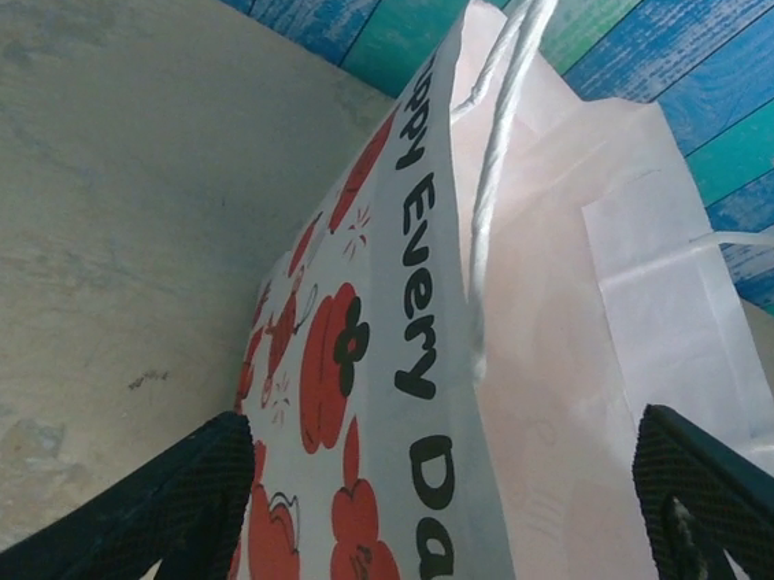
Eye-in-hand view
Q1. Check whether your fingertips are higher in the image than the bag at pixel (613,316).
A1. No.

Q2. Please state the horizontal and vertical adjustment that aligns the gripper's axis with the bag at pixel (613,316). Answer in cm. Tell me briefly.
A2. The gripper should go 7.2 centimeters right and 5.5 centimeters down.

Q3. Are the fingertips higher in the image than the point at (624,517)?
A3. Yes.

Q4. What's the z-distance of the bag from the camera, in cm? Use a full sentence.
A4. The bag has a depth from the camera of 22.8 centimeters.

